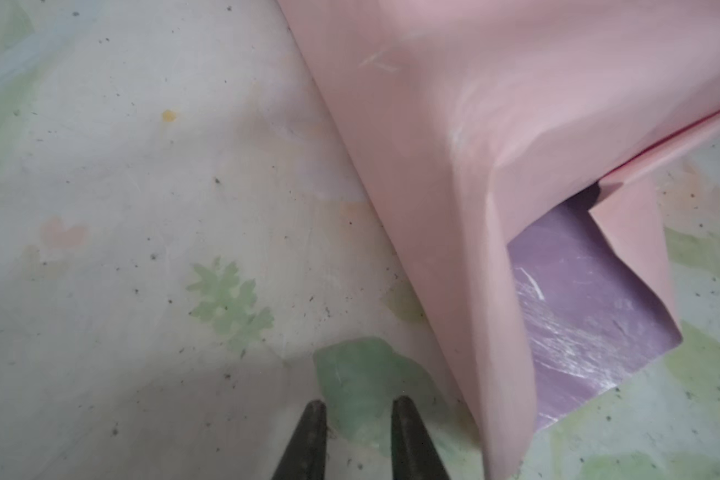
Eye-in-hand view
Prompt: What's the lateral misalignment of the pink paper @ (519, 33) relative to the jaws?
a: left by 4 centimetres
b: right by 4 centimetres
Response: b

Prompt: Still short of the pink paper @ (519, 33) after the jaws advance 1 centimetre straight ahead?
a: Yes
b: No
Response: a

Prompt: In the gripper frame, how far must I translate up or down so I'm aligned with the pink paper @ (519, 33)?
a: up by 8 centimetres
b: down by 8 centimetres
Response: a

